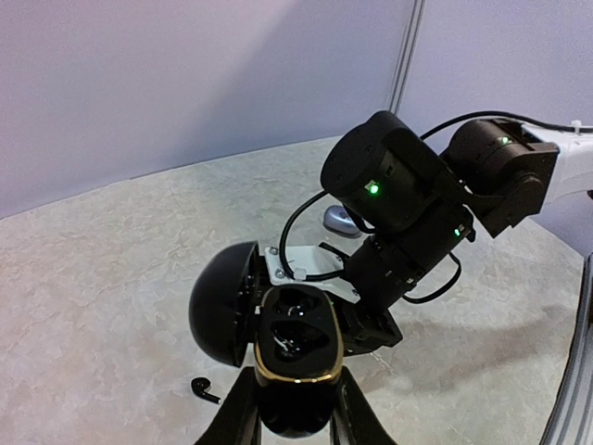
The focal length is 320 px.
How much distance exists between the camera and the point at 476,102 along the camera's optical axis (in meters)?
0.727

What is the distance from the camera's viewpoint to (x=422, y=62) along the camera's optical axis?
820 millimetres

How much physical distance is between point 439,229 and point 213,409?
0.246 meters

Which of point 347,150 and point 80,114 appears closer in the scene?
point 347,150

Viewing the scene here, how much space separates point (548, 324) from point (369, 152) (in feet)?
1.461

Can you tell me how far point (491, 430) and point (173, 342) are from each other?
1.156ft

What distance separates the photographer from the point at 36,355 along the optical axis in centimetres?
23.3

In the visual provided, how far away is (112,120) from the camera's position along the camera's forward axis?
0.460 metres

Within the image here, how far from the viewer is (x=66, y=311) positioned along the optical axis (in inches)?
11.29

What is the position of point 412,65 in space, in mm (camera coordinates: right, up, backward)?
(365, 471, -851)

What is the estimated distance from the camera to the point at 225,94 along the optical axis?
576 millimetres

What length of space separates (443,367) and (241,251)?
326 millimetres

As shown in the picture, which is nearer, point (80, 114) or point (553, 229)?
point (80, 114)

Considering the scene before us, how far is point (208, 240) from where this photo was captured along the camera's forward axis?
424 mm

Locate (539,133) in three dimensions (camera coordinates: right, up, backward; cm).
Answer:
(19.8, 6.8, -19.5)

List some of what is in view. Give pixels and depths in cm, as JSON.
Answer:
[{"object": "black charging case", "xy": [297, 345], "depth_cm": 7.4}, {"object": "lid", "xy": [220, 303], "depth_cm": 6.7}]

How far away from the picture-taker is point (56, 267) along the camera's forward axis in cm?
33.2
